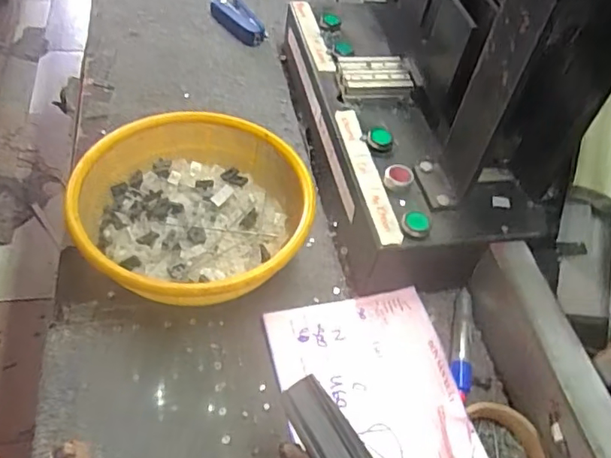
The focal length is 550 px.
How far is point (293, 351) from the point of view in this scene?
51.9 cm

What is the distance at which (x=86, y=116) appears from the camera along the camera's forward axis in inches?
26.81

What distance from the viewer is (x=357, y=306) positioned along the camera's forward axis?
1.814ft

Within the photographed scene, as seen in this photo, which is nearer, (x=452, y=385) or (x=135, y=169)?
(x=452, y=385)

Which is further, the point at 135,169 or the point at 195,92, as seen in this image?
the point at 195,92

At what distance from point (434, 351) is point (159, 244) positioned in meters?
0.287

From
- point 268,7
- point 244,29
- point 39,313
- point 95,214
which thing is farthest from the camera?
point 39,313

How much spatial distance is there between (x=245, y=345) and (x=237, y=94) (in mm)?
372

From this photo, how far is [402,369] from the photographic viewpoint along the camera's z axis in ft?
1.694

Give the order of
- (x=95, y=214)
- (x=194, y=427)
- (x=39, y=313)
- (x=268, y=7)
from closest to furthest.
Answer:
(x=194, y=427), (x=95, y=214), (x=268, y=7), (x=39, y=313)

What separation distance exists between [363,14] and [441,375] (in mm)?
519

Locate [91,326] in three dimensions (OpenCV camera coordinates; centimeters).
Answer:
(-19.8, 9.0, 50.5)

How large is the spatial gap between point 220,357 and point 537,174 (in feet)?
1.302

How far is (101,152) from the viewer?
1.818 ft

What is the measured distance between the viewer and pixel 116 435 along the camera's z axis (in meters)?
0.452

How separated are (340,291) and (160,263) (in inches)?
7.26

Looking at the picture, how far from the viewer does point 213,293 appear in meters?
0.466

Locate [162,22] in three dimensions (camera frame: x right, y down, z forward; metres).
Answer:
(-0.213, -0.309, 0.819)

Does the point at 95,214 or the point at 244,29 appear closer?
the point at 95,214

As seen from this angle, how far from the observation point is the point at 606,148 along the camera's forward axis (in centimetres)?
49.2

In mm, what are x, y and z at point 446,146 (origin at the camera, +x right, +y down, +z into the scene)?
(164, -97, 645)

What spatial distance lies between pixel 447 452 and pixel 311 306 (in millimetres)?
178

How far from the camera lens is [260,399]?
48.8 cm
